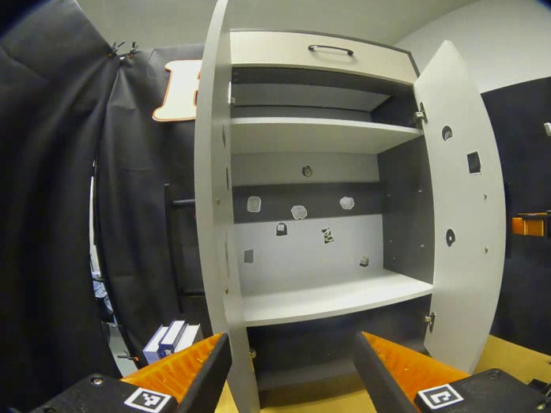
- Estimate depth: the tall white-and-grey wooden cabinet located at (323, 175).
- Around 30.2 inches.
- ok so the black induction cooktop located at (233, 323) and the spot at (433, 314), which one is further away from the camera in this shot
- No black induction cooktop visible.
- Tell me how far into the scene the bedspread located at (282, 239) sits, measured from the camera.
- Not in the image.
